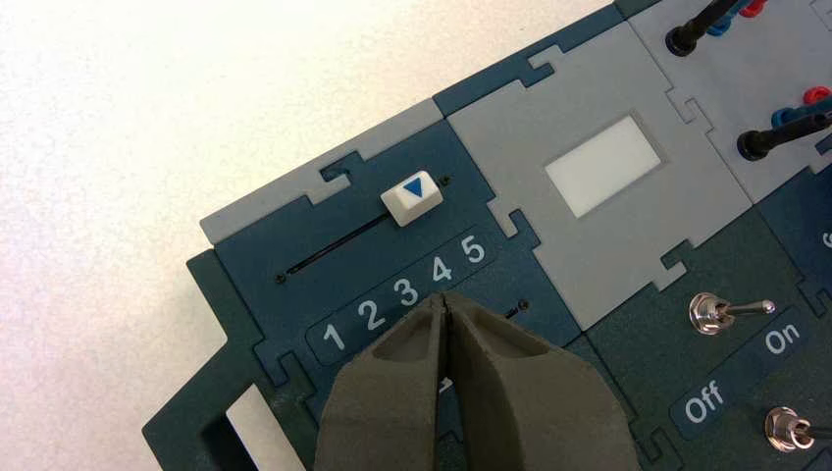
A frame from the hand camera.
**Question:** In this picture, how far from the camera is the metal switches located at (719, 312)? Roughly is fine.
**Answer:** It's 16cm away.

**Question:** open gripper how much for the top slider located at (412, 196)? Roughly is fine.
**Answer:** About 2cm.

